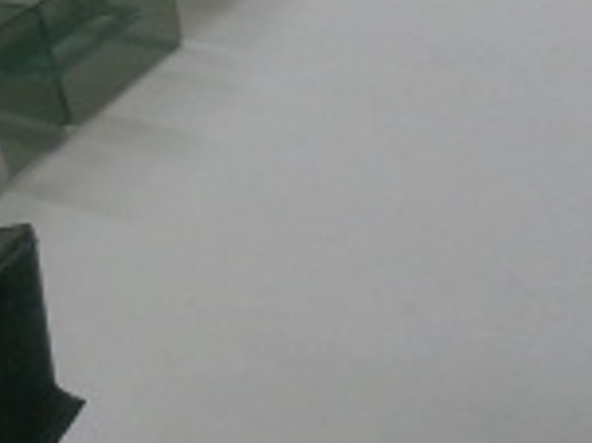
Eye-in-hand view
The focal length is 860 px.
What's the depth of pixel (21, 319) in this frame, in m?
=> 0.093
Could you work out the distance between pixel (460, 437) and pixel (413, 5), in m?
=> 0.194
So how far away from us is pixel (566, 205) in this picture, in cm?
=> 21.8
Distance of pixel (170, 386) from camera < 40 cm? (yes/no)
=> Yes
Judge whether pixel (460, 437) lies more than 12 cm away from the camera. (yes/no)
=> Yes
